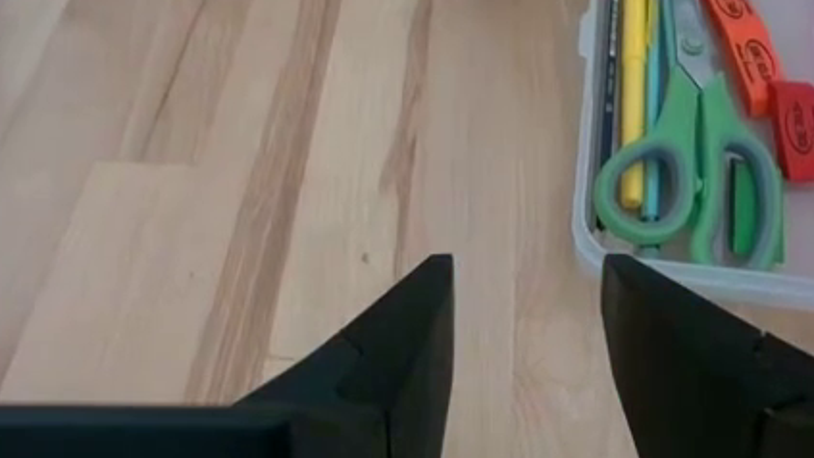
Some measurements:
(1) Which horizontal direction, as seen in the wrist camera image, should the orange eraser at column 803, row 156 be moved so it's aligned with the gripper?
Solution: Left.
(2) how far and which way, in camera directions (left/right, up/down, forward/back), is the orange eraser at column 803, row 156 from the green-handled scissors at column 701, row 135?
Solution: Right 47 millimetres / down 9 millimetres / forward 3 millimetres.
